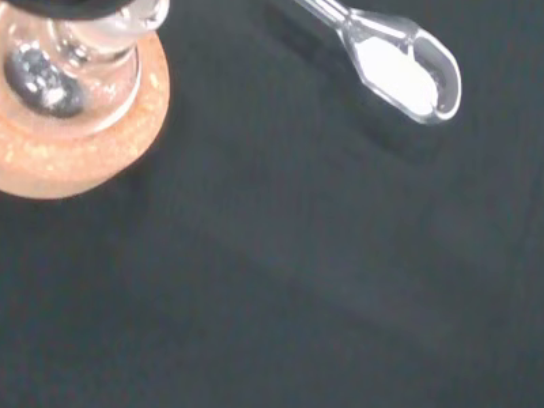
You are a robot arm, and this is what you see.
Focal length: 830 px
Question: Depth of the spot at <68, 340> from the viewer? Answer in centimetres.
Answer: approximately 30.2 cm

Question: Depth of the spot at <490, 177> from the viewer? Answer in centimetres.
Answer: approximately 42.0 cm

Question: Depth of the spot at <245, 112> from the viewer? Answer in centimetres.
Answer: approximately 35.6 cm

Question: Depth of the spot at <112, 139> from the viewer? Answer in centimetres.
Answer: approximately 29.0 cm

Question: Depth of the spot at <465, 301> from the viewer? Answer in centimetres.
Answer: approximately 39.7 cm

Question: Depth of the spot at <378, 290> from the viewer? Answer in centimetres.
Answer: approximately 37.3 cm

